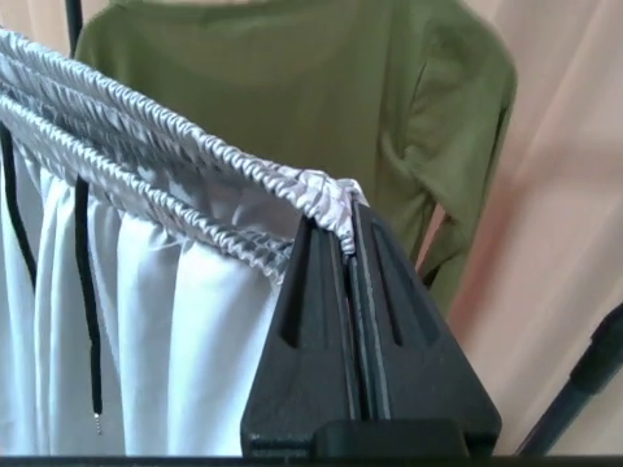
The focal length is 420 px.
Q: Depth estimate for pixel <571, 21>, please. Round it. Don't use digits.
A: Seventeen inches
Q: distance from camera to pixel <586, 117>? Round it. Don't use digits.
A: Nineteen inches
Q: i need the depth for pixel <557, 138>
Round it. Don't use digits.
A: Nineteen inches
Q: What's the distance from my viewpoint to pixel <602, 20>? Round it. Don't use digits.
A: Seventeen inches
